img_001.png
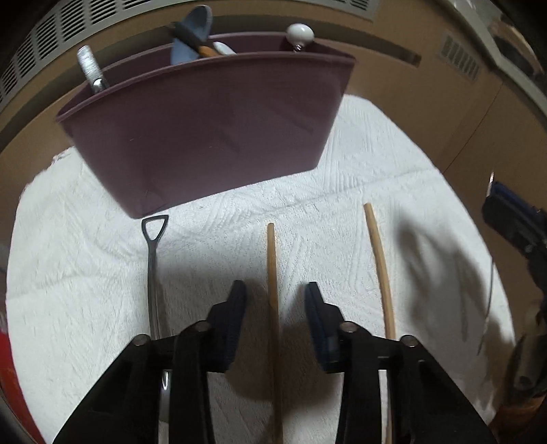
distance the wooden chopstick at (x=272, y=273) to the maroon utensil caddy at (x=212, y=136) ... 9 cm
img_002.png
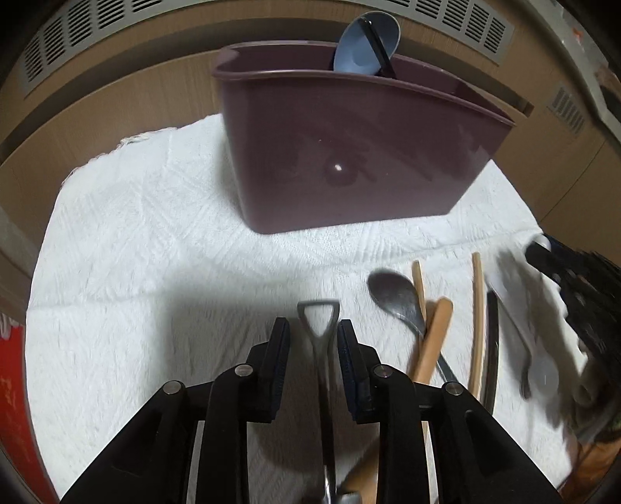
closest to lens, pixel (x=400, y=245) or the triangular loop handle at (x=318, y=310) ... The triangular loop handle at (x=318, y=310)
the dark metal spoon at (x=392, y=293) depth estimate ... 14 cm
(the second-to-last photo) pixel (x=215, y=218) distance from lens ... 15 cm
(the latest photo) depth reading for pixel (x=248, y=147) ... 9 cm
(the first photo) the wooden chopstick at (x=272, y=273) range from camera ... 13 cm
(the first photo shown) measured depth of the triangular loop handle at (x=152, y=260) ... 13 cm
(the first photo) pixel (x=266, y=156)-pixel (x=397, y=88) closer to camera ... Pixel (x=266, y=156)
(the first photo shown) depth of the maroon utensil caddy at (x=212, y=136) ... 11 cm
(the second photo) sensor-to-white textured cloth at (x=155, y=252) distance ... 14 cm
